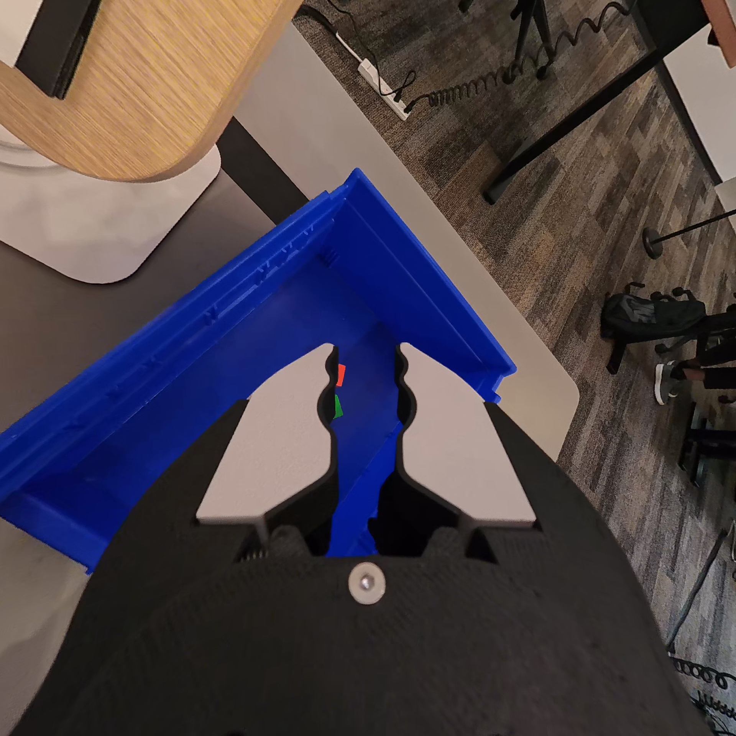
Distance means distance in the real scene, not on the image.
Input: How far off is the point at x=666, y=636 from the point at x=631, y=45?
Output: Around 173.9 inches, point to point.
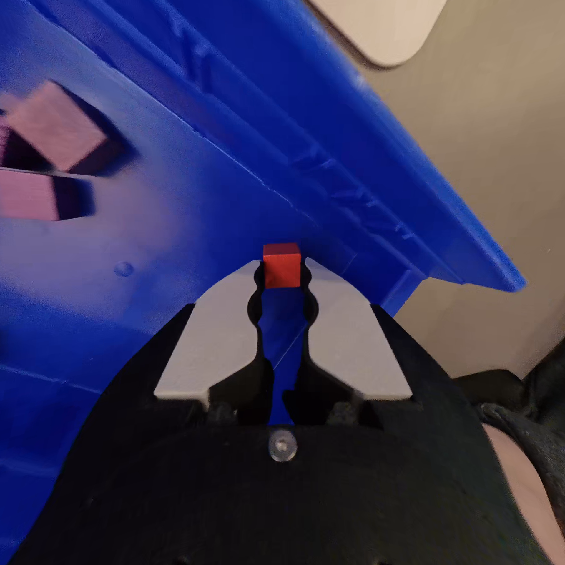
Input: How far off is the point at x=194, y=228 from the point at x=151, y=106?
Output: Around 2.5 inches, point to point.
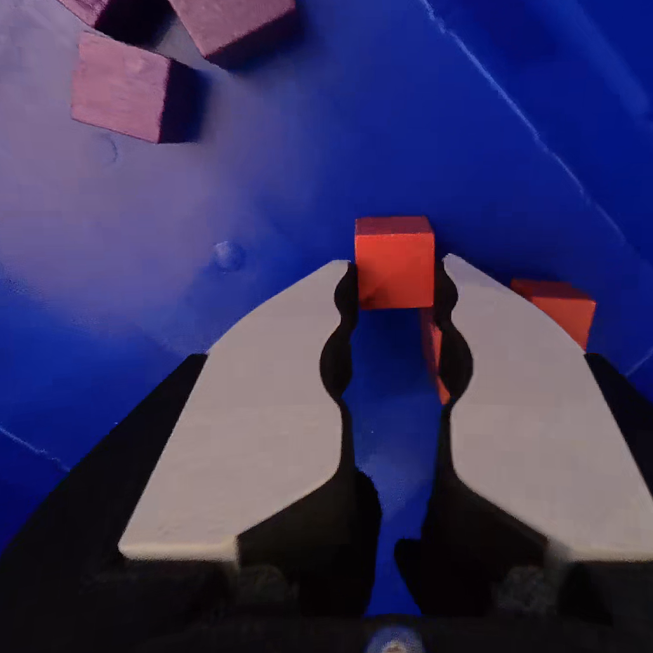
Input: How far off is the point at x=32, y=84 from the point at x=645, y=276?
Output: Around 7.5 inches, point to point.
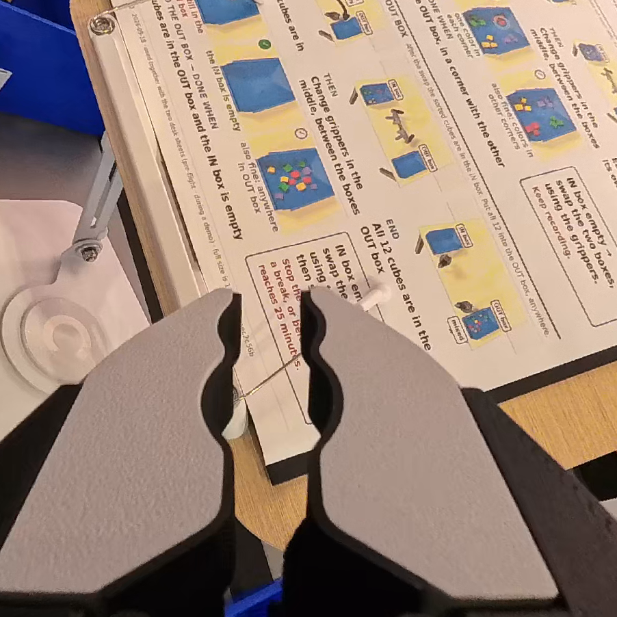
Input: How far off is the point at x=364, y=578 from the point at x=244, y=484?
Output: Around 6.6 inches, point to point.
